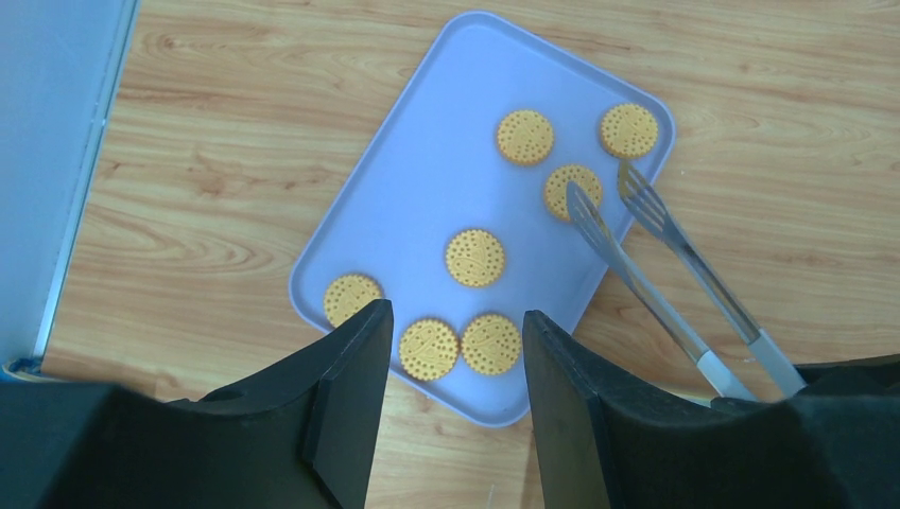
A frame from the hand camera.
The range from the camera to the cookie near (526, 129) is 389 mm.
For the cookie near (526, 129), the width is 48 mm.
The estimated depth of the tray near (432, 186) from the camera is 390 mm.
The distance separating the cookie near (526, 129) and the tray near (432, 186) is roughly 93 mm.
